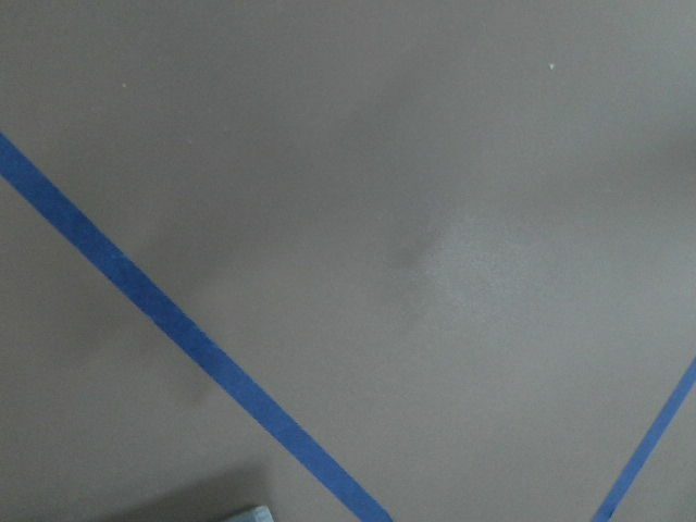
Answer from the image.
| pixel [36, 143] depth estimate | 7.1 in |
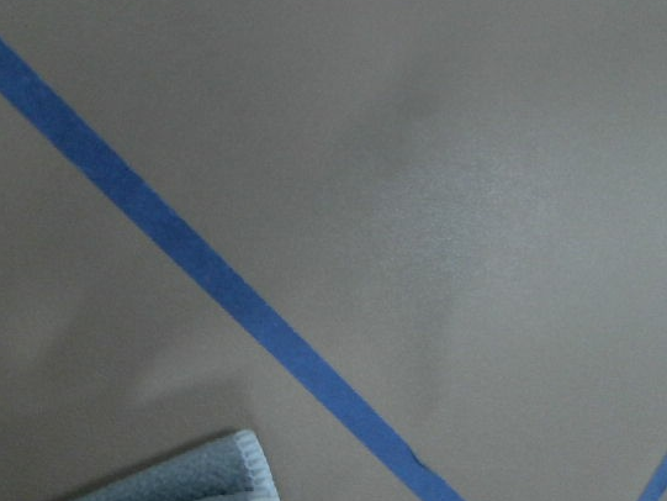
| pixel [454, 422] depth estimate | 7.3 in |
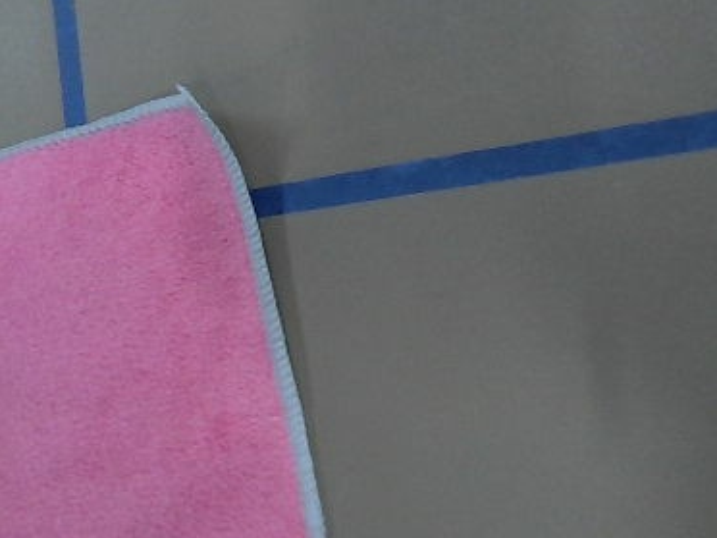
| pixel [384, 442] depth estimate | 11.1 in |
